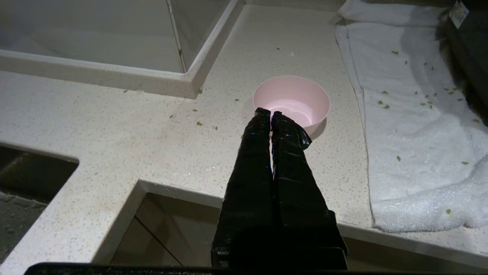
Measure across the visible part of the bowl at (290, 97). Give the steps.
Physical span ~ 12.6 cm
Edge pixels: (261, 83), (326, 115)
Apparent span = sqrt((326 - 261)**2 + (115 - 83)**2) = 72 px
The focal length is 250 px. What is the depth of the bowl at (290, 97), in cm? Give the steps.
Distance from the camera = focal length * physical span / apparent span = 250 * 12.6 / 72 = 43.8 cm
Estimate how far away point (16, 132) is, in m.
0.406
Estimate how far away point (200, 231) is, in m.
0.498
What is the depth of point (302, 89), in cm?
44.1
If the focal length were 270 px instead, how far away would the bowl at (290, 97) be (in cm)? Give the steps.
Distance from the camera = focal length * physical span / apparent span = 270 * 12.6 / 72 = 47.2 cm
